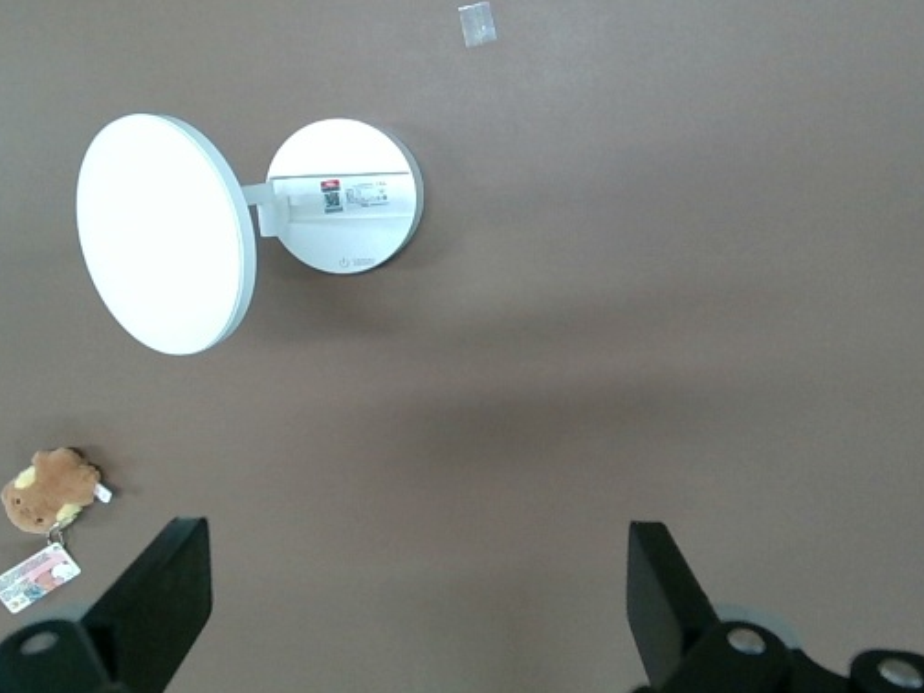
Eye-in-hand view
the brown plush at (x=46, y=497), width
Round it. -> 8 cm
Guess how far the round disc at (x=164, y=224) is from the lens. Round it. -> 34 cm
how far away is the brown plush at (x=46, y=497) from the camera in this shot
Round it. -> 60 cm
